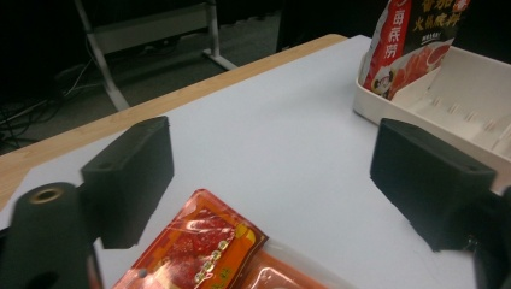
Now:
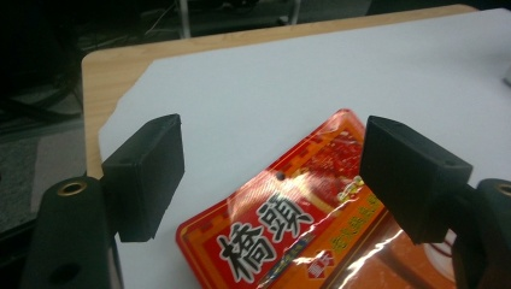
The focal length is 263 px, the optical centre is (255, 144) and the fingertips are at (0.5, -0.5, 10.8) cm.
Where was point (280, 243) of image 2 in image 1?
out of view
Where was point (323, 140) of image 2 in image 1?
[184, 223]
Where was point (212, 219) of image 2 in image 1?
out of view
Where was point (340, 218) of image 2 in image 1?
out of view
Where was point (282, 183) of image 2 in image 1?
[144, 280]
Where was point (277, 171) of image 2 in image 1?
[139, 269]
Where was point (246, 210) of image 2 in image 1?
out of view
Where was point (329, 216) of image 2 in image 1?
out of view
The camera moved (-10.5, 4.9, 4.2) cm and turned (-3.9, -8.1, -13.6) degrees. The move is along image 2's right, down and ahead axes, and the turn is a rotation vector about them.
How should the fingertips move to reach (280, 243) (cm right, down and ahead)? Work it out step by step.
Match in image 1: out of view, so can't triangulate
Depth by eye ≈ 16.7 cm
Right of the camera = (x - centre x) × depth / focal length = (280 - 255) × 16.7 / 263 = 1.6 cm
Down from the camera = (y - centre y) × depth / focal length = (243 - 144) × 16.7 / 263 = 6.3 cm
From the fingertips = (right, down, depth) - fingertips = (1.6, 6.3, 16.7) - (0.5, -0.5, 10.8) = (1.1, 6.8, 5.9) cm
Between the fingers? no
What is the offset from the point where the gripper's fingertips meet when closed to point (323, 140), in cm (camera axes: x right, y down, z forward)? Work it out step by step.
Match in image 1: (184, 223)
Lens distortion: small
Corrected for the turn = (184, 223) rotated by (3.9, 8.1, 13.6) degrees = (210, 188)
Disparity in x = 210 - 323 = -113 px
Pixels from centre = 210 - 255 = -45 px
Depth = (focal length × move right - pixels from centre × move ahead) / disparity = (263 × (-10.5) - (-45) × 4.2) / (-113) = (-2761.5 - (-189)) / (-113) = -2572.5 / (-113) = 22.8 cm
Right of the camera = (x - centre x) × depth / focal length = (323 - 255) × 22.8 / 263 = 5.9 cm
Down from the camera = (y - centre y) × depth / focal length = (140 - 144) × 22.8 / 263 = -0.3 cm
From the fingertips = (right, down, depth) - fingertips = (5.9, -0.3, 22.8) - (0.5, -0.5, 10.8) = (5.4, 0.2, 12.0) cm
Between the fingers? no
